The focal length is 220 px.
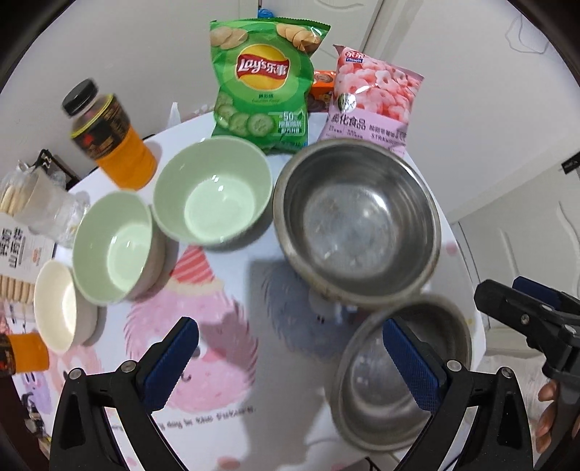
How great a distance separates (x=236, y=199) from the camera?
249mm

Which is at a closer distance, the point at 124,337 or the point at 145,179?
the point at 124,337

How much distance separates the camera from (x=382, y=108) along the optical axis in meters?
0.215

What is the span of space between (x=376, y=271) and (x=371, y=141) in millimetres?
157

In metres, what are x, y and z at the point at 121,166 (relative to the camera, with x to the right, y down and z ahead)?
(-0.197, -0.102, 0.189)

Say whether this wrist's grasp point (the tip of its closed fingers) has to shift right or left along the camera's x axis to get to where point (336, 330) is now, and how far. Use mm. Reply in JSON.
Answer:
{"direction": "right", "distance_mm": 50}

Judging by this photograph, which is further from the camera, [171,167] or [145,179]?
[145,179]

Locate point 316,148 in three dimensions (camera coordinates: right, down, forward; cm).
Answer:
(2.7, -11.1, 21.7)

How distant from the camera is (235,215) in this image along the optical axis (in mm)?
245

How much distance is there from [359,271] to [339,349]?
9.0 cm

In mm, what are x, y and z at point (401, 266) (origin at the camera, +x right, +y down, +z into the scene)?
(124, 14, 230)

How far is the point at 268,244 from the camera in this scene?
0.243 metres

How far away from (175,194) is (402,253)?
10.46 inches

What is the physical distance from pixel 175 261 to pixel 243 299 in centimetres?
8.9

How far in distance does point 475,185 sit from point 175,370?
3.633 feet

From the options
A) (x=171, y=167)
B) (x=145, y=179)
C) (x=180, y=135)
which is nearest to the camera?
(x=171, y=167)

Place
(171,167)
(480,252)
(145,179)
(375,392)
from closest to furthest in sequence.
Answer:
1. (171,167)
2. (375,392)
3. (145,179)
4. (480,252)

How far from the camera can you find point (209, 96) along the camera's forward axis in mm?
733

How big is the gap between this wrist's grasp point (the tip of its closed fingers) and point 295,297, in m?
0.104

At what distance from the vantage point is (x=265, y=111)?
0.668ft

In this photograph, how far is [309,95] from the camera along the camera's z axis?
0.256 metres

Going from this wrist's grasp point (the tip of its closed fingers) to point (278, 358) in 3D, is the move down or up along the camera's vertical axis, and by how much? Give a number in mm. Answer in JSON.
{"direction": "down", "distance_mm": 75}

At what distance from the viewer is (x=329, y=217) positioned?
257 mm

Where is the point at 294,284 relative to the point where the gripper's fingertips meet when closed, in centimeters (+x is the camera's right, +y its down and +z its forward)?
(0.4, -0.2, 10.6)

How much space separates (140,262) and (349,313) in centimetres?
25.1

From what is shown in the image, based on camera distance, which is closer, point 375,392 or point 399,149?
point 375,392

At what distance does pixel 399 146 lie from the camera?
0.820ft
